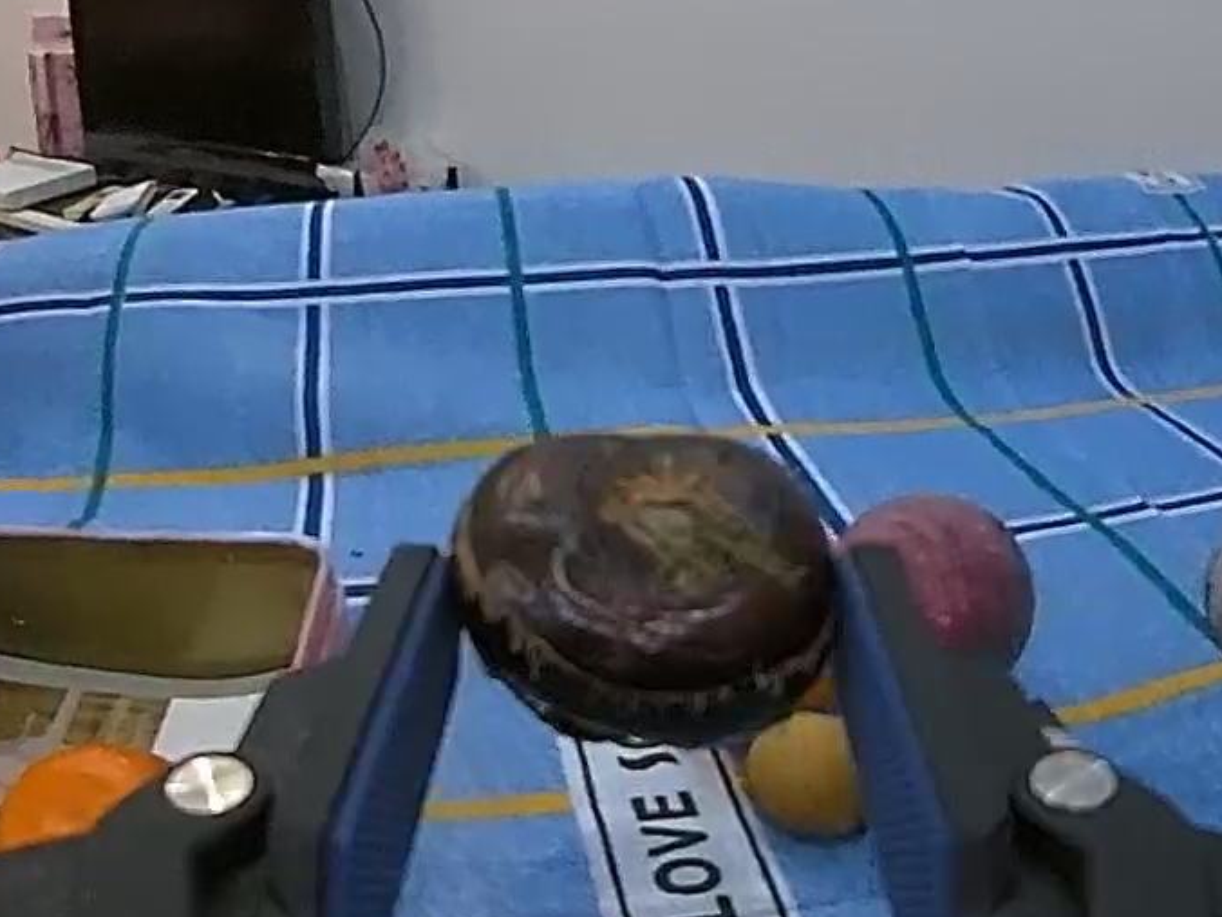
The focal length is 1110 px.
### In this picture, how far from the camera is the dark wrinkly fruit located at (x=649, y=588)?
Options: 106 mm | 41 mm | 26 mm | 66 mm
106 mm

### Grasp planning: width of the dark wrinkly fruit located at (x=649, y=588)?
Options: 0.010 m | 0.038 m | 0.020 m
0.038 m

